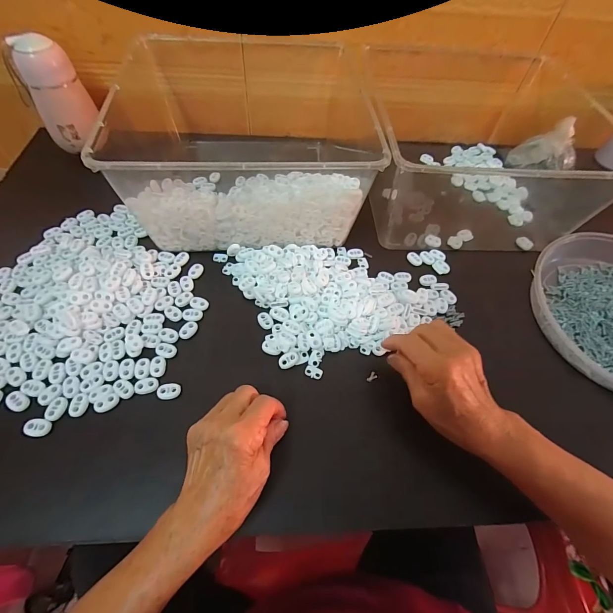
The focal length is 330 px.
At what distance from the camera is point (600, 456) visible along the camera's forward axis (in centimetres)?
37.2

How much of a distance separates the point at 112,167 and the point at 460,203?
1.565ft

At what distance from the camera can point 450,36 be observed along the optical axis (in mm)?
483

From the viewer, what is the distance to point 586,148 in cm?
63.7

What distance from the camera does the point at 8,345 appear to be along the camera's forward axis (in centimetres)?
34.6

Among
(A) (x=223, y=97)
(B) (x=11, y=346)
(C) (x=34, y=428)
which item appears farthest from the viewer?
(A) (x=223, y=97)

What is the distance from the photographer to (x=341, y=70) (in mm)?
510

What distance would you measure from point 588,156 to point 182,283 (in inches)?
30.92

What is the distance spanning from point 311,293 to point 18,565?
3.448 feet

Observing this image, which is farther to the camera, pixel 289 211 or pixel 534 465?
pixel 289 211

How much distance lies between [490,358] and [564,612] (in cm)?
51.1

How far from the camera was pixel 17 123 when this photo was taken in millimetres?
605

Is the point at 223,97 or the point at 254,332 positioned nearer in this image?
the point at 254,332

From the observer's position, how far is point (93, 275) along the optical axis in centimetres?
38.7

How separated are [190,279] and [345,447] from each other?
26.8 cm

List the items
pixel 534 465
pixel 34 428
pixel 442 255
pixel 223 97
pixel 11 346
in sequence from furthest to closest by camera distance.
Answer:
pixel 223 97 > pixel 442 255 > pixel 11 346 > pixel 34 428 > pixel 534 465

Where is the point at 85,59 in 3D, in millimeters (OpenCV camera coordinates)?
(-340, -381, 507)

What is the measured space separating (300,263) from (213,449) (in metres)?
0.245

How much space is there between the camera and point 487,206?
1.713 feet

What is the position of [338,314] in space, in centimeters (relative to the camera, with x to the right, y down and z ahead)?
(3.6, 0.9, 37.2)

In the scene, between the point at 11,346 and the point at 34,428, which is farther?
the point at 11,346

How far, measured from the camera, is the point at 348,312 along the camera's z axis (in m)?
0.379

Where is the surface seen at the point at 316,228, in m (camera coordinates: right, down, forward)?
(0.013, -0.099, 0.418)
